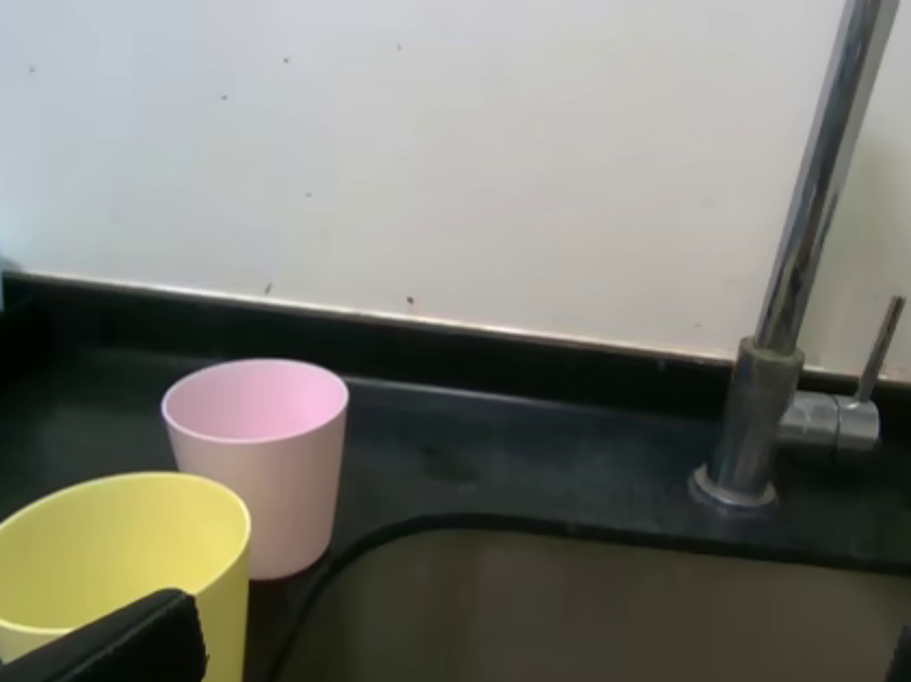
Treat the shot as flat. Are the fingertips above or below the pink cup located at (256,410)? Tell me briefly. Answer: In the shot, the fingertips are below the pink cup located at (256,410).
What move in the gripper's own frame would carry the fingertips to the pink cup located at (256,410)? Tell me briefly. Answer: Move 5.7 inches left, 3.8 inches down and 8.9 inches forward.
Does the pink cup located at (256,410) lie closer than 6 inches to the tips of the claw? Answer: No
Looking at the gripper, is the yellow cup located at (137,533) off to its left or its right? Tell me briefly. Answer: Left, I think.
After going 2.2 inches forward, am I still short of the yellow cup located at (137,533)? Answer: Yes
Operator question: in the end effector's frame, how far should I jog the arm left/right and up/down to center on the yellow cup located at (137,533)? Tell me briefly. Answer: Move the gripper 5.9 inches left and 3.6 inches down.
